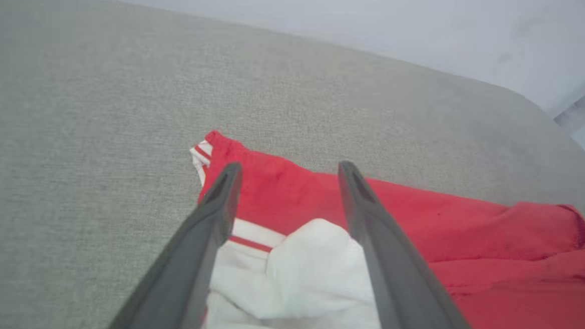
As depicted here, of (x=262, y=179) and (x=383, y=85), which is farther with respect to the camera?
(x=383, y=85)

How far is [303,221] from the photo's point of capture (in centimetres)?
19.2

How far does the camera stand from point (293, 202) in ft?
0.649

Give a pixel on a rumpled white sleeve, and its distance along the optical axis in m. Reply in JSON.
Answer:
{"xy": [315, 260], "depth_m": 0.163}

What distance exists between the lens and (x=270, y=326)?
5.92 inches

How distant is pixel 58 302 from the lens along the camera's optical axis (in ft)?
0.446

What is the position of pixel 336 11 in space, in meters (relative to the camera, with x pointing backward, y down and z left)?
(-0.543, -0.352, -0.101)

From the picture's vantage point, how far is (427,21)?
22.71 inches

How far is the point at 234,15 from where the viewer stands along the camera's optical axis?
53.2cm

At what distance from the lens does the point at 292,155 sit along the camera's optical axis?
0.757ft

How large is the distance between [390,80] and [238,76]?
0.235 metres

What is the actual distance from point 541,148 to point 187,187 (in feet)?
1.685

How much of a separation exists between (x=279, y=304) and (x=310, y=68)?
0.938 feet

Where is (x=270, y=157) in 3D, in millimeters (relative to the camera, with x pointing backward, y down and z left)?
(-205, -6, 18)

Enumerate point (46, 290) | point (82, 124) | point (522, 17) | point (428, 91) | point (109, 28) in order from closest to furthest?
point (46, 290), point (82, 124), point (109, 28), point (428, 91), point (522, 17)

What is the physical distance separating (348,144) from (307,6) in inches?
17.02

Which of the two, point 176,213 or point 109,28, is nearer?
point 176,213

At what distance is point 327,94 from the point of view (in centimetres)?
30.3
